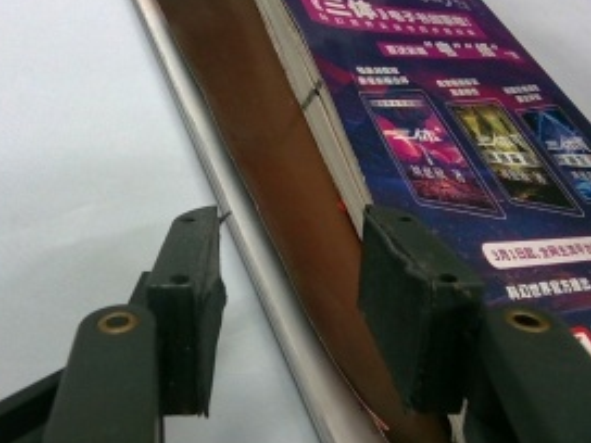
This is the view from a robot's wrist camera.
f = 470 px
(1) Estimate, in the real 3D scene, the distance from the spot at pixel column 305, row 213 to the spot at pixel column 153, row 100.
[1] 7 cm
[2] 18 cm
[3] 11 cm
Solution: 1
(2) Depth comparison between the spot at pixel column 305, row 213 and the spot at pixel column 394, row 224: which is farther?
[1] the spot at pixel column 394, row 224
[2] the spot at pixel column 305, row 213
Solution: 2
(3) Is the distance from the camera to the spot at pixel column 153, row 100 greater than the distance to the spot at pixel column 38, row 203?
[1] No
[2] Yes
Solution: 2
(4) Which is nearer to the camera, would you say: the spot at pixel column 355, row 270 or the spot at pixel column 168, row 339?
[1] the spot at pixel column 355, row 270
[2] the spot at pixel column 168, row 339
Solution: 2
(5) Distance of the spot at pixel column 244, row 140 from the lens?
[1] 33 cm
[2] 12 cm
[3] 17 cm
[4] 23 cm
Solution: 3
